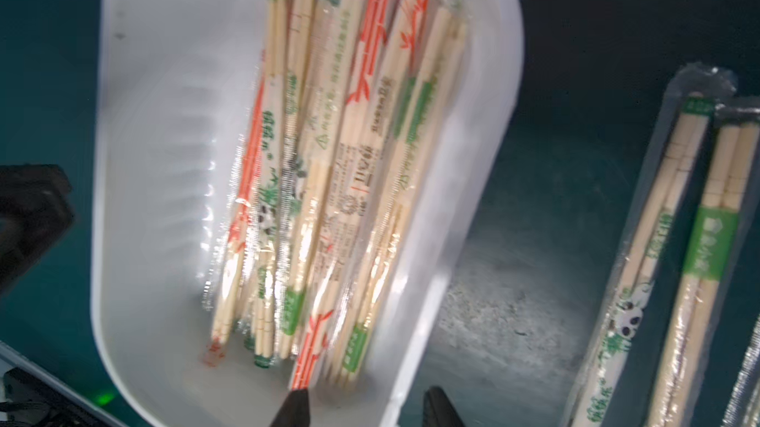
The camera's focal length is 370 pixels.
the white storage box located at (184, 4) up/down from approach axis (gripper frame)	92 mm up
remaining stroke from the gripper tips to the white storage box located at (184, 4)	135 mm
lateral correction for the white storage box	Left
